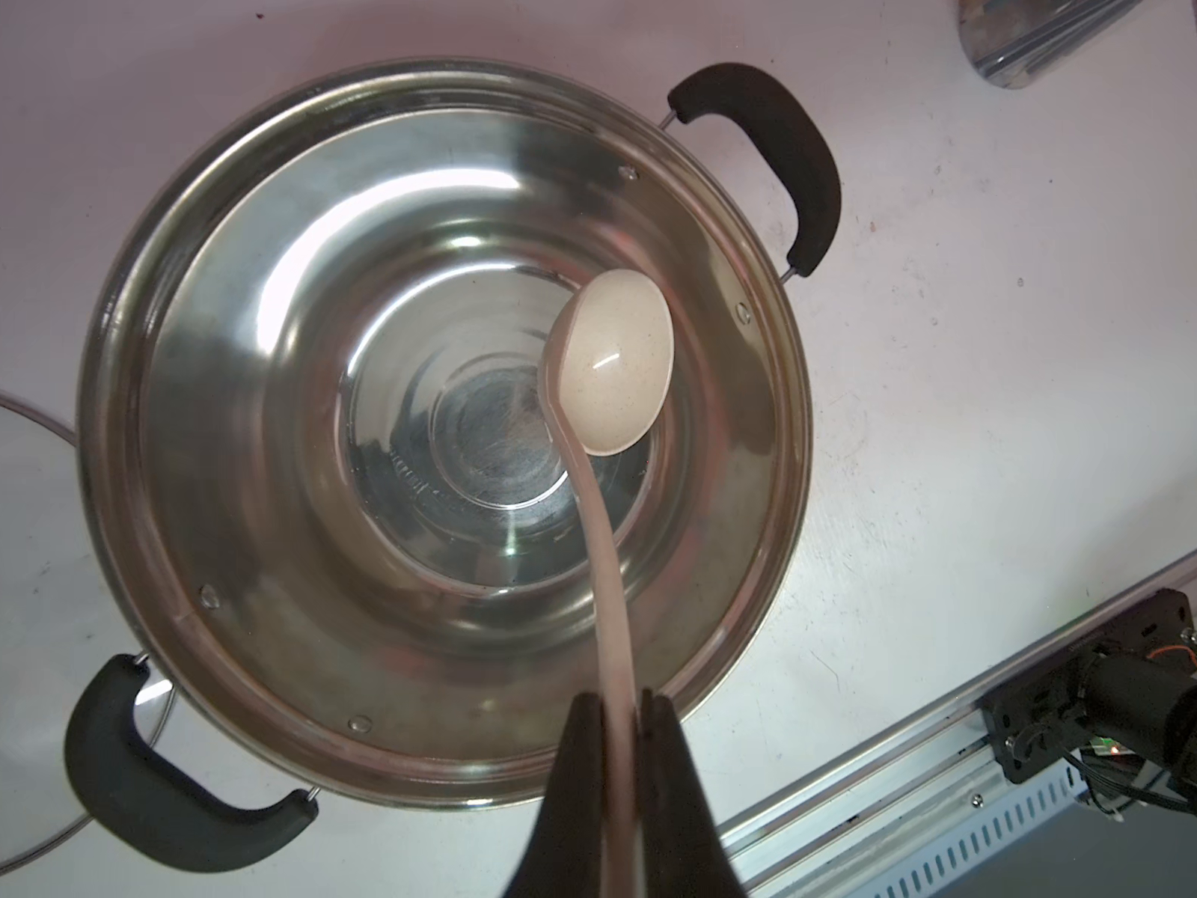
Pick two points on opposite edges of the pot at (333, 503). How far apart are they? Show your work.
Physical span ≈ 25.2 cm
Edge pixels: (441, 806), (467, 61)
Span in the image = √((467 − 441)² + (806 − 61)²) = 745 px
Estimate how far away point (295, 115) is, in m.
0.17
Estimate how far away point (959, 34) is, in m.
0.35
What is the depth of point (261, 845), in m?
0.18
